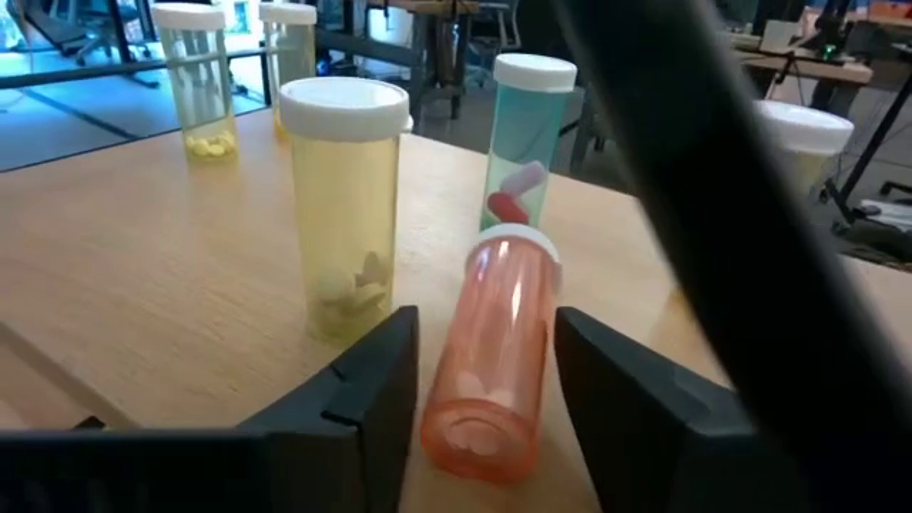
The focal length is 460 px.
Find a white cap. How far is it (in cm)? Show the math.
Pixel: (344, 109)
Edges: (280, 109), (408, 109)
Size in the image = 408 - 280 = 128 px
Physical size ~ 2.5 cm
Distance = focal length * physical size / size in the image = 460 * 2.5 / 128 = 9.0 cm
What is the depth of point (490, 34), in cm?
346.6
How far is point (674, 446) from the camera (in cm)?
6.3
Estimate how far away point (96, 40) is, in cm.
348.9
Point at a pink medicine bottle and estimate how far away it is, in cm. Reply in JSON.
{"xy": [479, 425], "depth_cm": 8.0}
